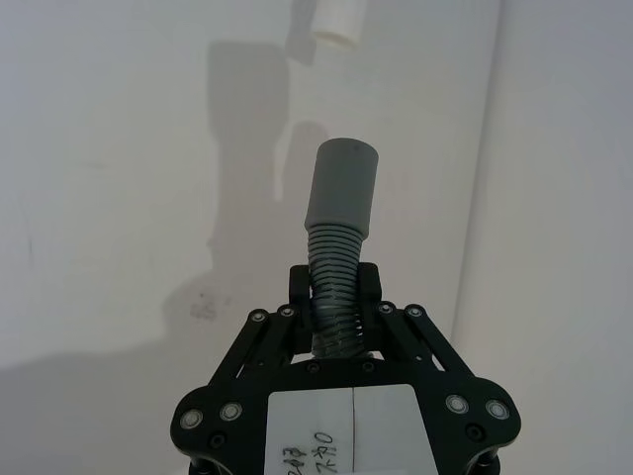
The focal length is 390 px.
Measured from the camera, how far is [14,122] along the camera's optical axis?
19.1 cm

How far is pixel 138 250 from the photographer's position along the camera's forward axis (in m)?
0.221

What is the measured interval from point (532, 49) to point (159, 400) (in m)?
0.411

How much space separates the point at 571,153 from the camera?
1.177 ft

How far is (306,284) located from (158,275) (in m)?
0.111

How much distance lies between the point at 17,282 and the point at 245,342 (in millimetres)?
141

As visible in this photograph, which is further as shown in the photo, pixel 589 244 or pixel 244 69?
pixel 589 244

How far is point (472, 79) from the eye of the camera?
0.349 metres

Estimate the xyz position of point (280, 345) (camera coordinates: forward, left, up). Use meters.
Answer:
(0.139, 0.014, -0.039)

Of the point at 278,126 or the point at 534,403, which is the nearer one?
the point at 278,126

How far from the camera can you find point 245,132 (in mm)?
253

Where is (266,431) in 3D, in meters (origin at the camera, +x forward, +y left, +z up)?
(0.096, 0.013, -0.048)

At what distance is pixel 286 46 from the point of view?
26.4cm

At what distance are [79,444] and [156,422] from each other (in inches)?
1.59

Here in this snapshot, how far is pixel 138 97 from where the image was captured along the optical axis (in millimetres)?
219

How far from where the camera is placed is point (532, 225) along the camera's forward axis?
36.9cm

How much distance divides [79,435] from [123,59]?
8.34 inches

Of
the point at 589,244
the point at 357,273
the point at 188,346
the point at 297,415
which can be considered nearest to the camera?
the point at 297,415

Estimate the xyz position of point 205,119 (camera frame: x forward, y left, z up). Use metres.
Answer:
(0.239, 0.070, 0.073)

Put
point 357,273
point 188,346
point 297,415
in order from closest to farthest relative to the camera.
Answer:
point 297,415
point 357,273
point 188,346

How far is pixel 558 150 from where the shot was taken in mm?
361

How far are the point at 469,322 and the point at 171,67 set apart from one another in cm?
33.6

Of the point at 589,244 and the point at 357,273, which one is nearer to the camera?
the point at 357,273
